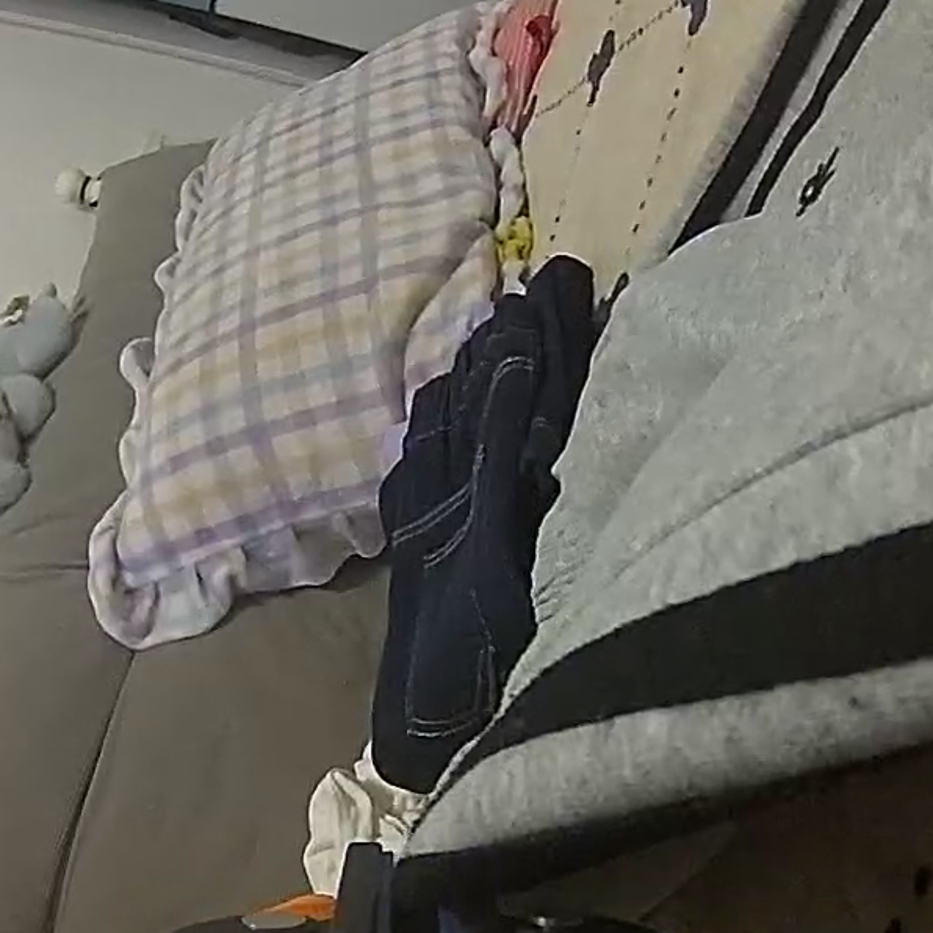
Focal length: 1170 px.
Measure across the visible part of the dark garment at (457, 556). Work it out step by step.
Real size ≈ 27.2 cm
Edge pixels: (408, 788), (514, 294)
Size in the image = sqrt((514 - 408)^2 + (788 - 294)^2) = 505 px
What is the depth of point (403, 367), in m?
0.88
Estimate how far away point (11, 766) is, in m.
0.88
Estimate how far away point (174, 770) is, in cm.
85.8
